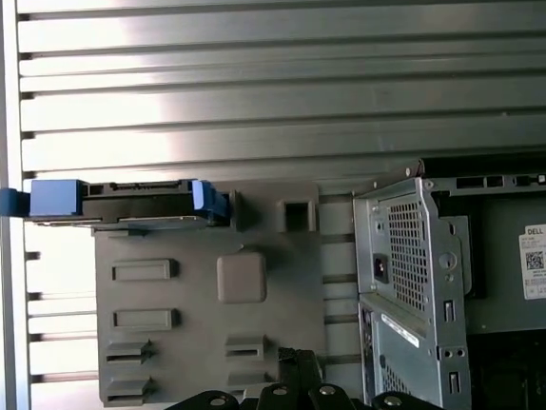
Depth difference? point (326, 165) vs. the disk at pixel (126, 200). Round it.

16 centimeters.

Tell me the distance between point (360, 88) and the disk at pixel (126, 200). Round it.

26 centimeters.

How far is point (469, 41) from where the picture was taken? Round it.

39 centimeters.

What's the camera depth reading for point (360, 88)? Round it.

38 centimeters.

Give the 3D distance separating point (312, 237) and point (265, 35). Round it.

21 centimeters.

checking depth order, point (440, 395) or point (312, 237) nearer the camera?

Point (440, 395).

